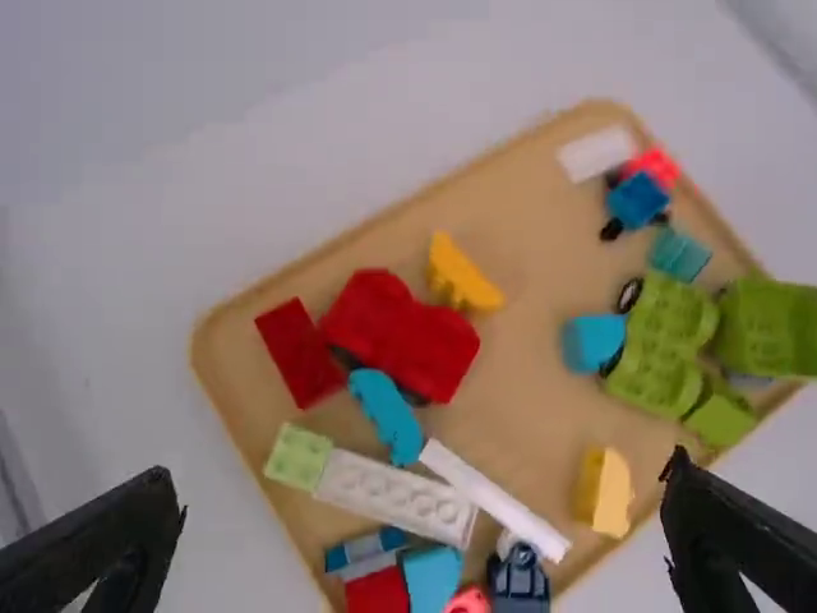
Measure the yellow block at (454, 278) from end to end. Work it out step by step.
True size ≈ 5.2 cm
Opposite edges: (430, 252), (486, 311)
Size in the image = √((486 − 430)² + (311 − 252)²) = 81 px
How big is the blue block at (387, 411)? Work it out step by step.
True size ≈ 6.1 cm
Opposite edges: (363, 369), (416, 460)
Size in the image = √((416 − 363)² + (460 − 369)²) = 105 px
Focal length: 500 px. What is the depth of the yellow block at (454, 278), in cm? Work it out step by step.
Depth = focal length × true size / size in the image = 500 × 5.2 / 81 = 32.1 cm
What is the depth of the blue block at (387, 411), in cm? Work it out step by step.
Depth = focal length × true size / size in the image = 500 × 6.1 / 105 = 29.0 cm
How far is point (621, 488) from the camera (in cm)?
29.5
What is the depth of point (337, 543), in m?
0.296
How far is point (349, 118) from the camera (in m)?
0.388
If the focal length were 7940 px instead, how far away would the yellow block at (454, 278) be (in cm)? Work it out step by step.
Depth = focal length × true size / size in the image = 7940 × 5.2 / 81 = 509.7 cm
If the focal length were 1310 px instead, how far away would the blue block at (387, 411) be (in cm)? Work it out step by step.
Depth = focal length × true size / size in the image = 1310 × 6.1 / 105 = 76.1 cm
